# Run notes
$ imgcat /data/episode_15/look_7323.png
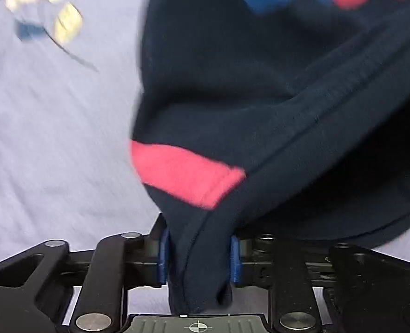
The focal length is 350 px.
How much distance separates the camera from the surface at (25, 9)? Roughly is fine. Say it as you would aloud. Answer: Thirty-two centimetres
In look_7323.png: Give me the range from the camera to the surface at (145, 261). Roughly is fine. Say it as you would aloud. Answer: Ten centimetres
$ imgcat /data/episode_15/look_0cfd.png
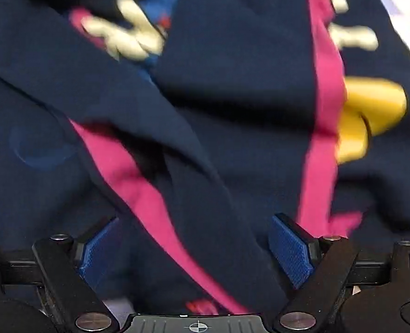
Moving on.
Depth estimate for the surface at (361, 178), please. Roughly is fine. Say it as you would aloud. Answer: Eighteen centimetres
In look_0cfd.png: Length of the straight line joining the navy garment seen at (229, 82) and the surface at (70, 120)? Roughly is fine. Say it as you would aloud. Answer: Ten centimetres
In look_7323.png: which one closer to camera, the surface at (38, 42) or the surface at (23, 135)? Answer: The surface at (23, 135)
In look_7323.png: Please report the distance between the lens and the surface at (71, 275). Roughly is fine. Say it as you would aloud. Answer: Nine centimetres
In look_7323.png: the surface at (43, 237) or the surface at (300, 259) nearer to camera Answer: The surface at (300, 259)
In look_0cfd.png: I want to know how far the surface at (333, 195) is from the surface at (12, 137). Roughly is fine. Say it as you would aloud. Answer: Twenty centimetres
